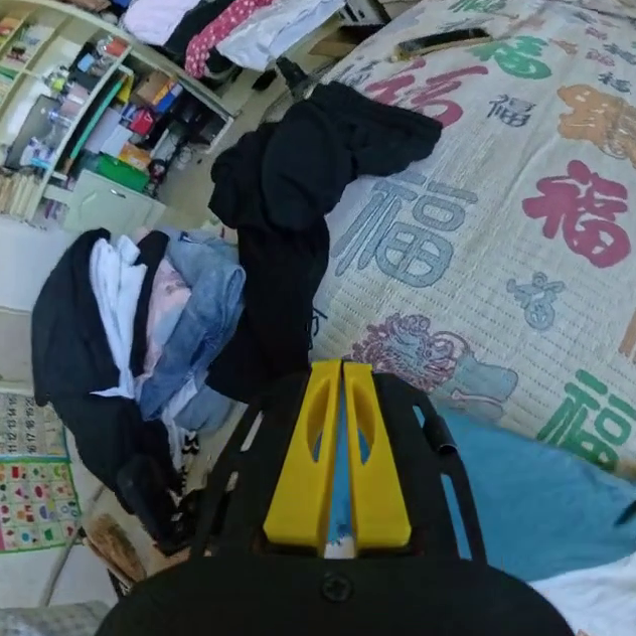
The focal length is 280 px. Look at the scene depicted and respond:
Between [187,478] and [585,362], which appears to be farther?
[187,478]

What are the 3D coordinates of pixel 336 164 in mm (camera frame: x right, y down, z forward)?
(19, -192, 333)

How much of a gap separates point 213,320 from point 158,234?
0.567ft

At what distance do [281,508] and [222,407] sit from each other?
16.44 inches

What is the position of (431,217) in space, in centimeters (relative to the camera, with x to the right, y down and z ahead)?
(13.7, -12.9, 33.0)

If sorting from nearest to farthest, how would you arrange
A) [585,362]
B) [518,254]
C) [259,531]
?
1. [259,531]
2. [585,362]
3. [518,254]

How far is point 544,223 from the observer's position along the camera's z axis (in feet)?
0.834

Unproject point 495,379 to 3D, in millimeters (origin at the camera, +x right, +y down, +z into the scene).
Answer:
(182, 58, 249)

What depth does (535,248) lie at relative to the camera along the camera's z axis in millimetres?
255

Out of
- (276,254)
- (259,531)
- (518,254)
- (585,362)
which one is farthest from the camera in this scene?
(276,254)

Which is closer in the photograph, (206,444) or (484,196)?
(484,196)

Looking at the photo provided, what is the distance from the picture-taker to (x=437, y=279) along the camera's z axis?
0.308 m

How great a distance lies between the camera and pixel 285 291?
34.8 centimetres

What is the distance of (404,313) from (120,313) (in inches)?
14.08

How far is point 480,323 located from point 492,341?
2.3 cm

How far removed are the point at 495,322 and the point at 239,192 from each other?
14.52 inches

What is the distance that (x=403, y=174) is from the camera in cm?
36.5

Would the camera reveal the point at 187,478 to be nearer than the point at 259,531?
No

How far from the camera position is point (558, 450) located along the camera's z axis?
0.187m

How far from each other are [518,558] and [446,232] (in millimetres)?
366

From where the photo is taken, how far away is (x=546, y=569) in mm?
138

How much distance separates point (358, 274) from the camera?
0.362 m

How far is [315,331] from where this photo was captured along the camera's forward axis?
14.73 inches
